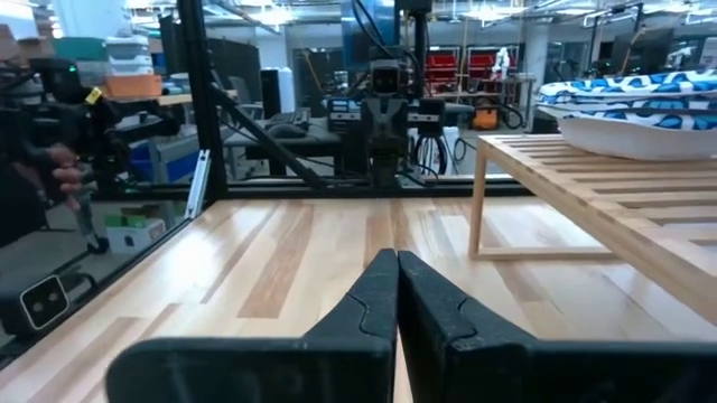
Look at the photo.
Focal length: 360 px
Q: How far is the point at (264, 193) from me, looking through this camera?
[A] 1333mm
[B] 270mm
[C] 460mm
[D] 783mm
A: [D]
Q: What's the additional depth of the point at (174, 78) compared with the point at (567, 289)?
[A] 6680mm
[B] 2345mm
[C] 3957mm
[D] 11275mm
A: [B]
Q: How much farther than the point at (642, 123) is the point at (564, 272) from the camera?
[A] 108mm
[B] 291mm
[C] 178mm
A: [C]
Q: Could you estimate how far the point at (662, 384) is from the camera?
[A] 17mm
[B] 35mm
A: [B]
Q: Estimate depth: the point at (579, 264).
[A] 927mm
[B] 128mm
[C] 247mm
[D] 479mm
A: [D]
